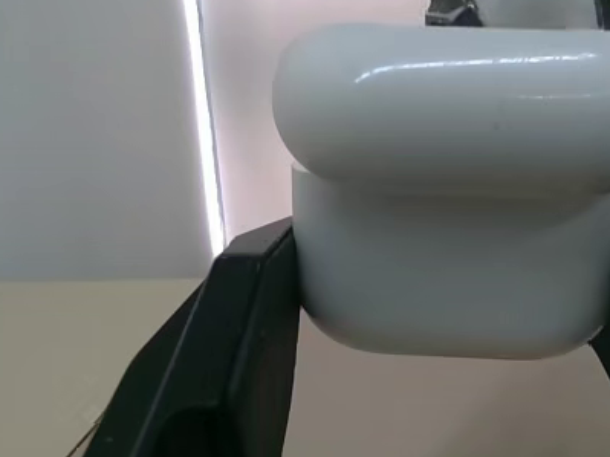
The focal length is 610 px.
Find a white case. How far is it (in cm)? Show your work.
Position in the image: (462, 205)
Edges: (470, 356), (476, 28)
Apparent span = √((476 − 470)² + (356 − 28)²) = 328 px
Actual span ≈ 4.8 cm
Depth = focal length × actual span / apparent span = 610 × 4.8 / 328 = 8.9 cm
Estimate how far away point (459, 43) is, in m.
0.07
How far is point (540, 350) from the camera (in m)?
0.09
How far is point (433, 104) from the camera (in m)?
0.07
